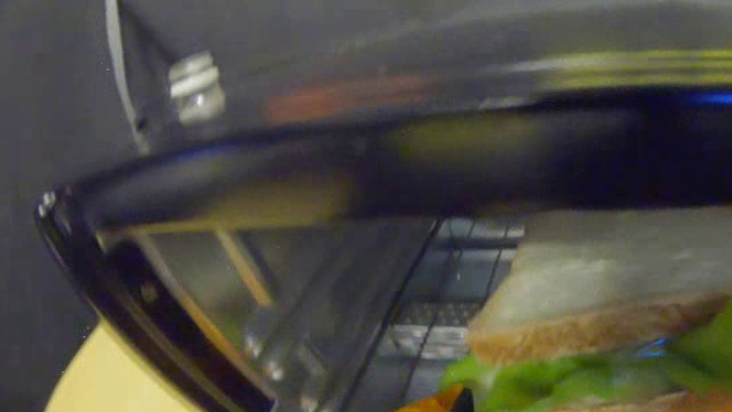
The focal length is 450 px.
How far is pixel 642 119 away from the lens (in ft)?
0.191

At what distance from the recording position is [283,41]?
581mm

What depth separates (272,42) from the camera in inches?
23.15

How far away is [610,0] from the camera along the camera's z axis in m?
0.380

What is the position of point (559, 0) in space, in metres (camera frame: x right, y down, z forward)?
(0.191, -0.269, 0.406)

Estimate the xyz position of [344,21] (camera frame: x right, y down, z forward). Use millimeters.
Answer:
(-52, -269, 534)

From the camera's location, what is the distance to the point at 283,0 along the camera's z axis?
1.826 ft

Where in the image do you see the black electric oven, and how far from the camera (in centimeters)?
[605, 141], 6.3 centimeters

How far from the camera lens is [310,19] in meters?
0.553

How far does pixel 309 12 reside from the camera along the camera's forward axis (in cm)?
54.9

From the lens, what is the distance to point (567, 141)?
0.215ft
